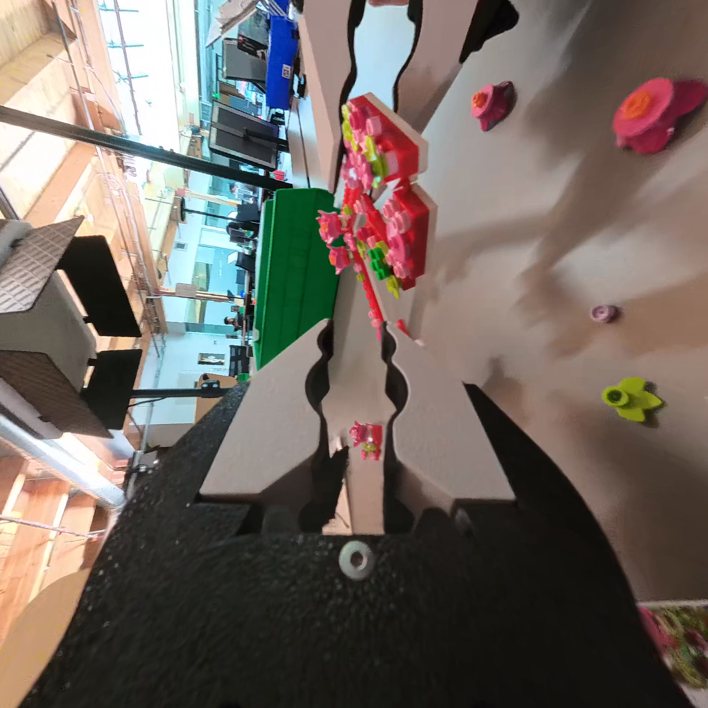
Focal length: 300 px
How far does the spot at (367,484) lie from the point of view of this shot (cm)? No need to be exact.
Around 31 cm
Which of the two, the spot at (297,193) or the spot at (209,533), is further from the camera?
The spot at (297,193)
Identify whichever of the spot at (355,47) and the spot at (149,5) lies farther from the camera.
The spot at (149,5)
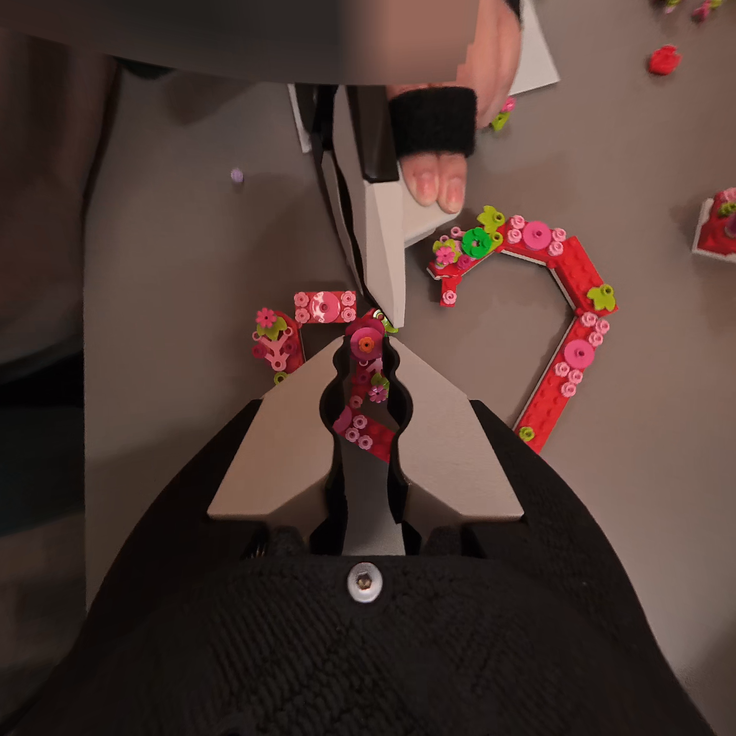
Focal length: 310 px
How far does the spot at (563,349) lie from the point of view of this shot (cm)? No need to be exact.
Around 17 cm
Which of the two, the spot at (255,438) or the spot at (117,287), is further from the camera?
The spot at (117,287)
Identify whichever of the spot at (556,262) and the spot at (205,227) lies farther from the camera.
The spot at (205,227)
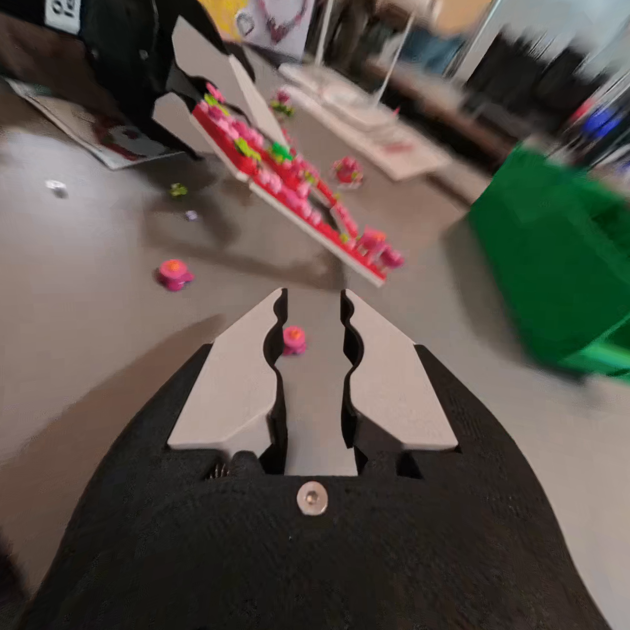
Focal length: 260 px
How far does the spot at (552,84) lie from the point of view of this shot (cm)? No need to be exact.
Around 231 cm
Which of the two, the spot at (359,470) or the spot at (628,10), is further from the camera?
The spot at (628,10)
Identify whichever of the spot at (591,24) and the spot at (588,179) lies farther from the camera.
The spot at (591,24)
